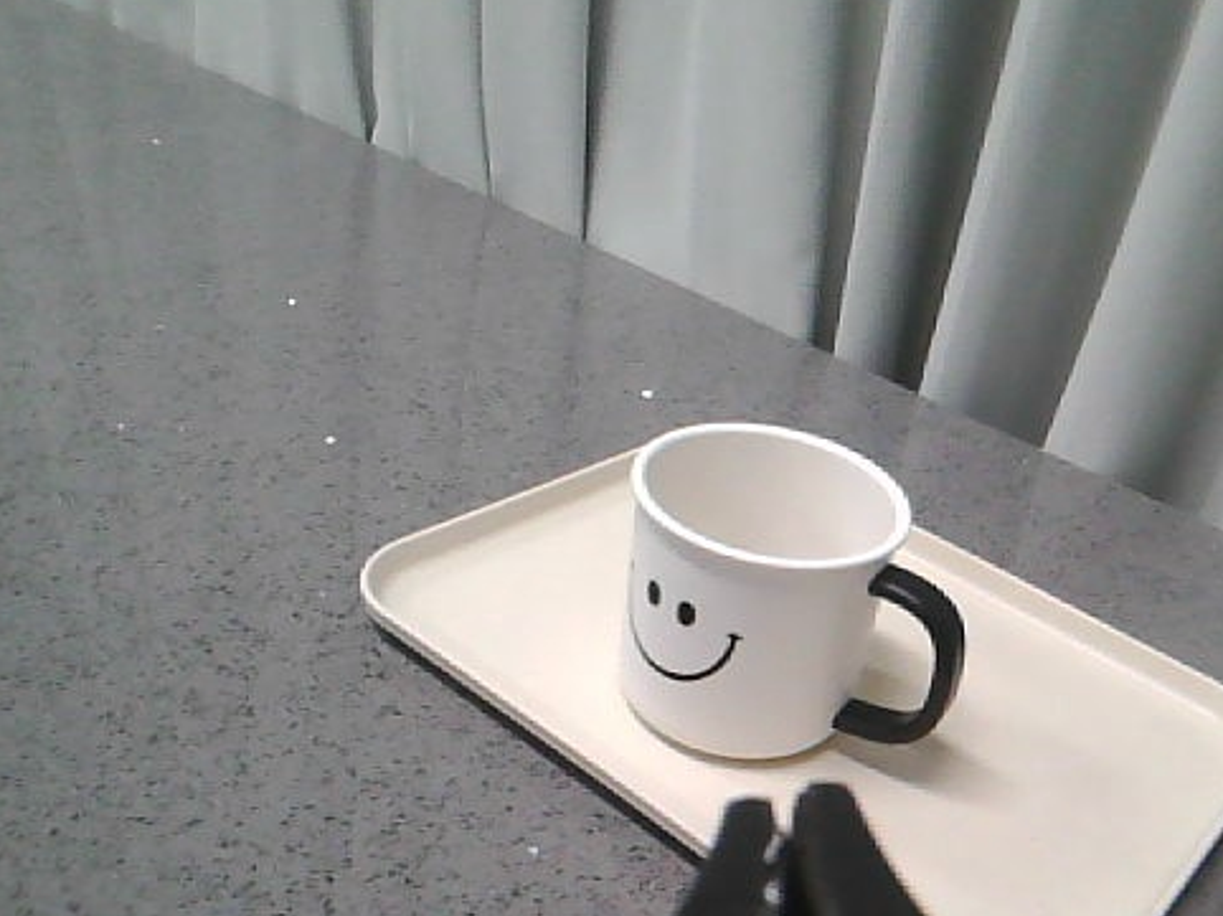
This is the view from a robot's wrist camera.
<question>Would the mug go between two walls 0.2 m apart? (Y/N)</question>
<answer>Y</answer>
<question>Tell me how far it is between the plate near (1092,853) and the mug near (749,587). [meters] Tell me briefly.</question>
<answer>Roughly 0.152 m.</answer>
